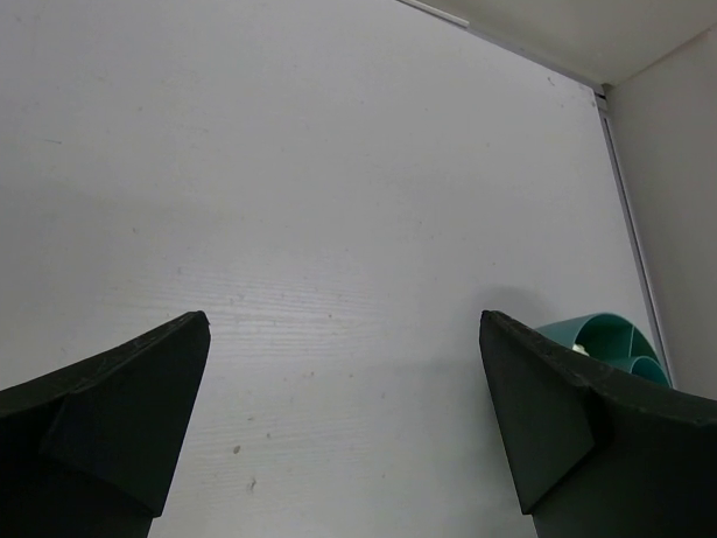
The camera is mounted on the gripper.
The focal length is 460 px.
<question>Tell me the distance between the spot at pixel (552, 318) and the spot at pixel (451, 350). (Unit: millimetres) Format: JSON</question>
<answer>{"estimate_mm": 160}</answer>
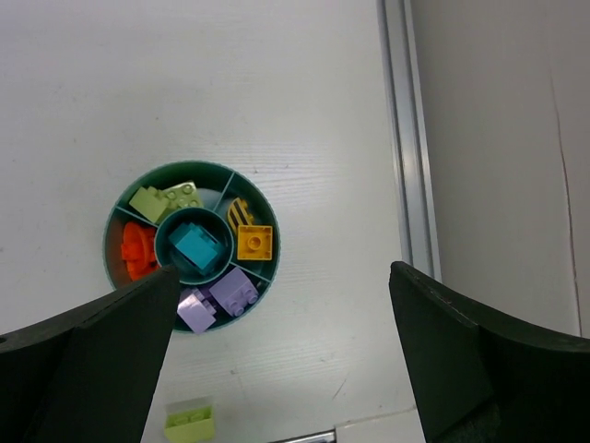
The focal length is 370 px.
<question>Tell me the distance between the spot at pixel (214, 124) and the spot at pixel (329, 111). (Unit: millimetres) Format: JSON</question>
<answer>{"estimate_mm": 143}</answer>
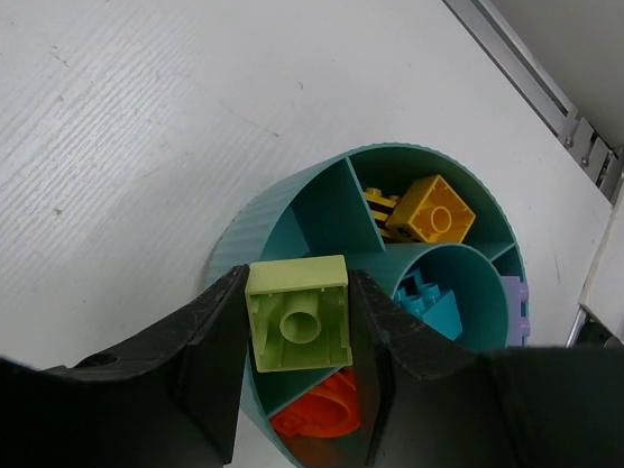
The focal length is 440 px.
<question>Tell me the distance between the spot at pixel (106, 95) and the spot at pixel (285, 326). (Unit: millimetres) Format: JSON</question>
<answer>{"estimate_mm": 162}</answer>
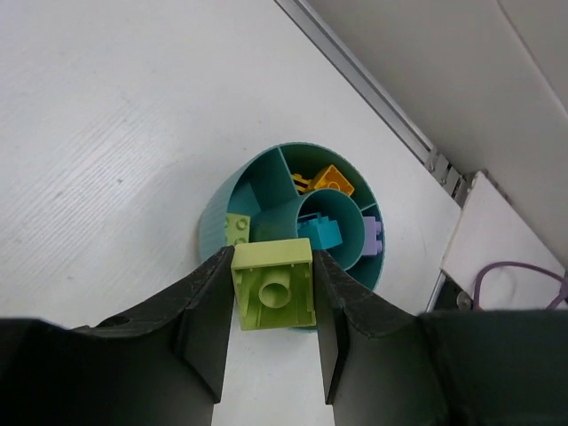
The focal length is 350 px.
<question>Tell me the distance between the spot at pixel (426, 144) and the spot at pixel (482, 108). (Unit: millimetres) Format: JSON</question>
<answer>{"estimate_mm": 88}</answer>
